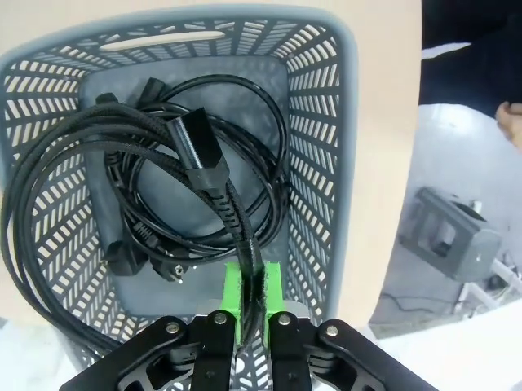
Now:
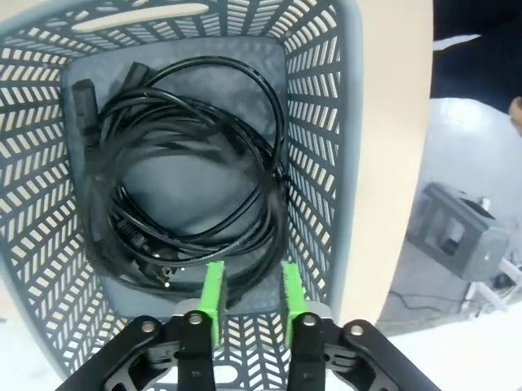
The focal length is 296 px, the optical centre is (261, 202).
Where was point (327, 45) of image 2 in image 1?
[327, 70]
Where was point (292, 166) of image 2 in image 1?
[293, 174]
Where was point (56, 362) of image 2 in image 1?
[75, 356]
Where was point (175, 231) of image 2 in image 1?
[185, 233]
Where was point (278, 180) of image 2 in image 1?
[281, 186]
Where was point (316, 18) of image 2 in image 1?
[318, 45]
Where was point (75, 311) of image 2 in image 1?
[91, 309]
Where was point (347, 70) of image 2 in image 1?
[345, 93]
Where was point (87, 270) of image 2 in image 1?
[101, 270]
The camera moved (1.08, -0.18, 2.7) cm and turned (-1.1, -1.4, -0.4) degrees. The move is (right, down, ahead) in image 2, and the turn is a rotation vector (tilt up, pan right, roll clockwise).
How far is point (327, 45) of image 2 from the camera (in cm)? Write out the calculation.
In image 1: (327, 70)
Lens distortion: too large to triangulate
Depth ≈ 13.9 cm
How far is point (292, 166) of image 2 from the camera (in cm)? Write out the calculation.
In image 1: (293, 174)
Lens distortion: small
Without the rotation = (293, 174) rotated by (1.1, 1.4, 0.4) degrees = (301, 168)
Disparity in x = 301 - 292 = 9 px, too small to triangulate
Depth ≈ 24.3 cm
